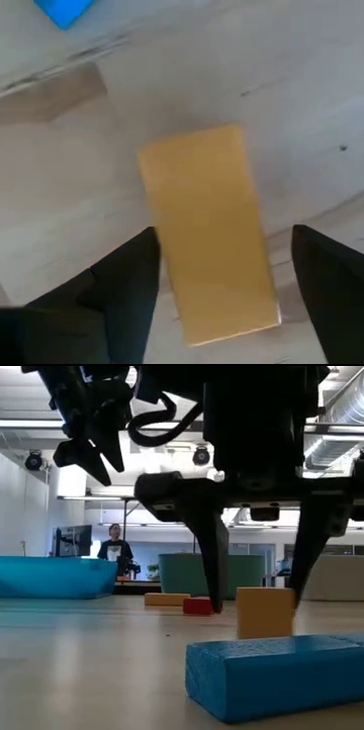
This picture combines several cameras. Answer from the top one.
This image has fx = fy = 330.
How far is the orange block at pixel (x=207, y=232) displaced vertically from the end effector's aim, in the end effector frame?

8 millimeters up.

